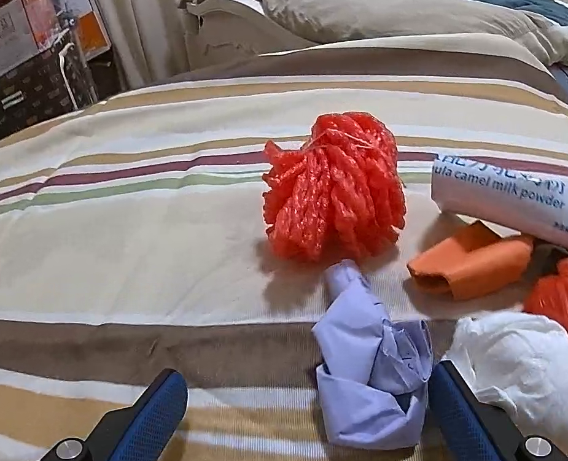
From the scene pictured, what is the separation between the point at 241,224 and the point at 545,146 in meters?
0.227

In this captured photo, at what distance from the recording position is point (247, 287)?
0.159 m

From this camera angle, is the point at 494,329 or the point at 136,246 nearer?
the point at 494,329

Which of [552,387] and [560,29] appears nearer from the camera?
[552,387]

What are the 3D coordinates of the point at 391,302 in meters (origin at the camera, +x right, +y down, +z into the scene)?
(0.043, 0.029, 0.146)

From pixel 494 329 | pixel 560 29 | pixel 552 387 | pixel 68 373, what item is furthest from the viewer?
pixel 560 29

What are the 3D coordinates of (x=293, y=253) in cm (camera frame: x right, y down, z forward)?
(0.4, 0.9, 15.1)

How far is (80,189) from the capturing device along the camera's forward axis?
23.2 cm

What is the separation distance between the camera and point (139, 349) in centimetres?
14.0

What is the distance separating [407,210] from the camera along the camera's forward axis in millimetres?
185

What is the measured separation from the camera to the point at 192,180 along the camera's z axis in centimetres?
22.2

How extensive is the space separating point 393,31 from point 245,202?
0.359 metres

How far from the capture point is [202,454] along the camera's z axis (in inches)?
4.22

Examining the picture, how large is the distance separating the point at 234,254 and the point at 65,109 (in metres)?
0.966

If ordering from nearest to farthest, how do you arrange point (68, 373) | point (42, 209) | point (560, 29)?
point (68, 373) → point (42, 209) → point (560, 29)

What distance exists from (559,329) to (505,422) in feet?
0.118

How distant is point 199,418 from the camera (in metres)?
0.117

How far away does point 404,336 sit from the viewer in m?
0.114

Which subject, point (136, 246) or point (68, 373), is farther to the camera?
point (136, 246)

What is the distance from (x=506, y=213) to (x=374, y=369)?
0.088 meters

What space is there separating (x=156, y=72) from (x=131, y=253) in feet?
6.026

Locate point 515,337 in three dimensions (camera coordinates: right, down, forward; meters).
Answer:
(0.066, 0.029, 0.089)

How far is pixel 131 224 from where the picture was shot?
197 mm
